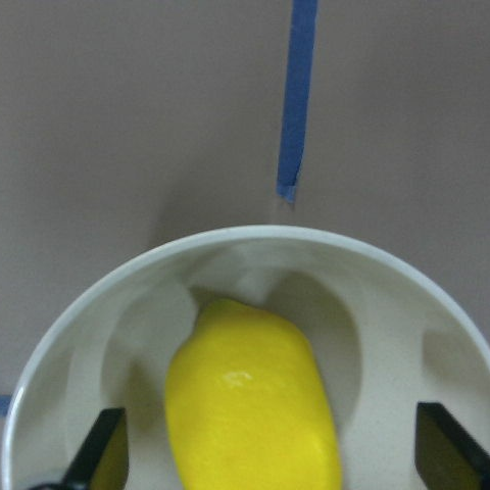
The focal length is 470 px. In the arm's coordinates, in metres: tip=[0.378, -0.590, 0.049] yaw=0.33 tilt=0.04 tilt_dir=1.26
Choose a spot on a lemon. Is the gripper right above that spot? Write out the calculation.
Lemon: pixel (249, 419)
Going straight down, the gripper lands at: (268, 417)
Error right in the picture ≈ -0.007 m
Error up in the picture ≈ 0.002 m
Picture right, in the arm's axes = (cos(yaw), sin(yaw)) = (cos(0.33), sin(0.33)) = (0.946, 0.324)
Picture up, in the arm's axes = (-sin(yaw), cos(yaw)) = (-0.324, 0.946)
Move = error right × picture right + error up × picture up = -0.007 × (0.946, 0.324) + 0.002 × (-0.324, 0.946) = (-0.007, 0.000) m
Target = tip + move = (0.378, -0.590) + (-0.007, 0.000) = (0.371, -0.590) m
Distance to move = √((-0.007)² + 0.000²) = 0.007 m
Lined up (within 0.02 m)? 0.007 < 0.02, so yes
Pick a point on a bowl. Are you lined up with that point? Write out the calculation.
Bowl: pixel (120, 339)
Going straight down, the gripper lands at: (268, 417)
Error right in the picture ≈ -0.057 m
Error up in the picture ≈ 0.019 m
Picture right, in the arm's axes = (cos(yaw), sin(yaw)) = (cos(0.33), sin(0.33)) = (0.946, 0.324)
Picture up, in the arm's axes = (-sin(yaw), cos(yaw)) = (-0.324, 0.946)
Move = error right × picture right + error up × picture up = -0.057 × (0.946, 0.324) + 0.019 × (-0.324, 0.946) = (-0.060, 0.000) m
Target = tip + move = (0.378, -0.590) + (-0.060, 0.000) = (0.318, -0.590) m
Distance to move = √((-0.060)² + 0.000²) = 0.060 m
Lined up (within 0.02 m)? 0.060 ≥ 0.02, so no
